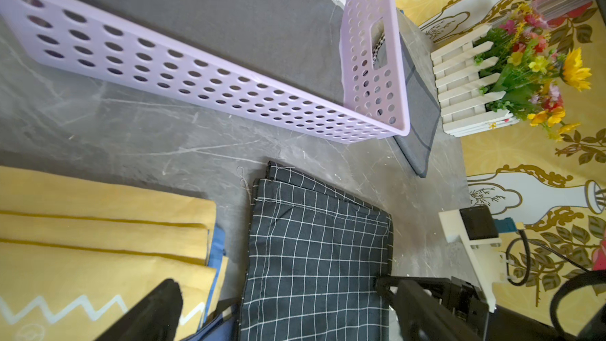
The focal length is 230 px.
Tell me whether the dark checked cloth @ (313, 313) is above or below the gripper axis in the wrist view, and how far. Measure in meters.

0.146 meters down.

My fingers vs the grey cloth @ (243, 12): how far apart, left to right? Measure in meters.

0.041 meters left.

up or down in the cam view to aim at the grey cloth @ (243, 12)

Up.

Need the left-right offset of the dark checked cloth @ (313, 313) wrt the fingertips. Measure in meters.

0.029 meters right.

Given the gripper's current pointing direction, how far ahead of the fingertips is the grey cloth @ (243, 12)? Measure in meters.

0.201 meters.

